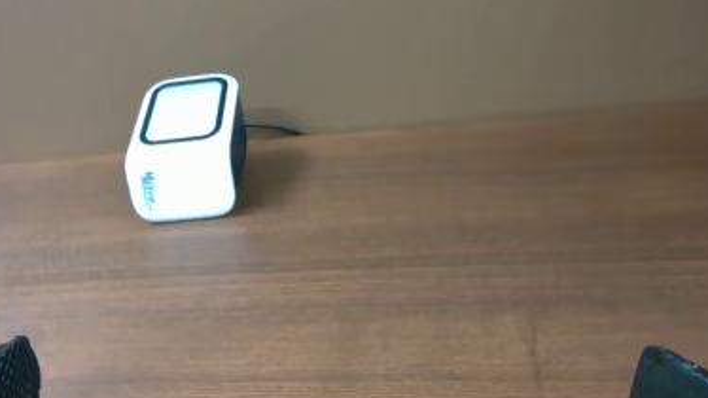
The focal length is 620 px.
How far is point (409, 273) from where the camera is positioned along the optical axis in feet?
1.383

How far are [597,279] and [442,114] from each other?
0.909ft

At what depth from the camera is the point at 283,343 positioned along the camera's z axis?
1.238 feet

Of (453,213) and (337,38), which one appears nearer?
(453,213)

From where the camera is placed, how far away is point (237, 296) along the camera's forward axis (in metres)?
0.423

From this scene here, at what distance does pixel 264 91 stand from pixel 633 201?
35.8cm

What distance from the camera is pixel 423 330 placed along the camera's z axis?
0.373m

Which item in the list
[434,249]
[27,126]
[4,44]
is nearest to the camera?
[434,249]

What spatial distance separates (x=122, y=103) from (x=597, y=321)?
1.657 feet

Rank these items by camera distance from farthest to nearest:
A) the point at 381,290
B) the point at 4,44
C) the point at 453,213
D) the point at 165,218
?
1. the point at 4,44
2. the point at 165,218
3. the point at 453,213
4. the point at 381,290

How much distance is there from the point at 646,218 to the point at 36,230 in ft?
1.632

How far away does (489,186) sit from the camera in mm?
509

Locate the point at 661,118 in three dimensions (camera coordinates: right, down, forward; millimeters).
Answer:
(288, -76, 578)

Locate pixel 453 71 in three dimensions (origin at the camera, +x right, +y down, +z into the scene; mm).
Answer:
(98, -127, 602)

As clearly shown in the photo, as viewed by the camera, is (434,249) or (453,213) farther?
(453,213)

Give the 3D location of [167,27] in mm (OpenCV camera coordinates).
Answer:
(-186, -170, 594)

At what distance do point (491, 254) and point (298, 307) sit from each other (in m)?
0.136

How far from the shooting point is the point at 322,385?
34.6 cm

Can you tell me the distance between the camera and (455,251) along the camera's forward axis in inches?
17.20

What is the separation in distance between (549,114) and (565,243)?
219 millimetres

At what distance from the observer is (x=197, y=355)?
1.239ft

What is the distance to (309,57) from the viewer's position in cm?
60.3

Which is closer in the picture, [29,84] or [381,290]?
[381,290]
